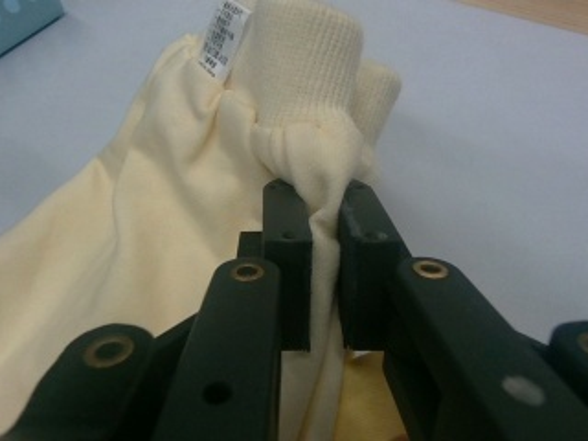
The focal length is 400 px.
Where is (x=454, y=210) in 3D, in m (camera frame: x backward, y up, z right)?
(-0.158, 0.004, 0.063)

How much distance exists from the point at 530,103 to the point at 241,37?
0.143 m

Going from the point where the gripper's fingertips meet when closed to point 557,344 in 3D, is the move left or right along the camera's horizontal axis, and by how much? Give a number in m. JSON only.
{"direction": "right", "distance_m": 0.031}

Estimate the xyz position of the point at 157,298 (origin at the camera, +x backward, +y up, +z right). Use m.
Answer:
(-0.109, -0.021, -0.038)

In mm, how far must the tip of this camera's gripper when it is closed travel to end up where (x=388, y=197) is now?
64

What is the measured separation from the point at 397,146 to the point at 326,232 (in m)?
0.097

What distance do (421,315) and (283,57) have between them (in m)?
0.071

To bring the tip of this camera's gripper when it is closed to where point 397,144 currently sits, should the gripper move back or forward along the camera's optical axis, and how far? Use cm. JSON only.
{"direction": "forward", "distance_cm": 6.7}

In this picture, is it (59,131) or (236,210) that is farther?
(59,131)

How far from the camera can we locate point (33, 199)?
19.2cm

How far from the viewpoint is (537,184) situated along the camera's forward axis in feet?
0.522

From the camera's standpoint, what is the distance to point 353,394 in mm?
104

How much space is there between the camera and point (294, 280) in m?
0.080

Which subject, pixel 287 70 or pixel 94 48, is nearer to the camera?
pixel 287 70

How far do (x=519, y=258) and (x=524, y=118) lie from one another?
0.234ft

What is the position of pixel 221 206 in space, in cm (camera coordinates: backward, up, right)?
(-10.8, 0.4, -2.0)

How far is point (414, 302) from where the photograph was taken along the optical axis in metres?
0.068

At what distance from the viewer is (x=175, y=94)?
0.118 m

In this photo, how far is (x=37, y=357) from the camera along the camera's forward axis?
0.118 meters

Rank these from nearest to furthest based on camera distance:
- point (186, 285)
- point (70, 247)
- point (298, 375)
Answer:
point (298, 375) < point (186, 285) < point (70, 247)

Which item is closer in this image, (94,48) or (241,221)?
(241,221)

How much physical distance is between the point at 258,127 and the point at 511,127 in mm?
129

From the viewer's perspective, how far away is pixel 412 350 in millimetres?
72

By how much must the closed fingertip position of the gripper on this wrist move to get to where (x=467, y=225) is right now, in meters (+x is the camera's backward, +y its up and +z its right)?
(-0.041, 0.005, 0.060)

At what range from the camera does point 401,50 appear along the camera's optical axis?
0.214 metres

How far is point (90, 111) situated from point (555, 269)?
0.773 ft

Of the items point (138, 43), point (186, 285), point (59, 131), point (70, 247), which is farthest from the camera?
point (138, 43)
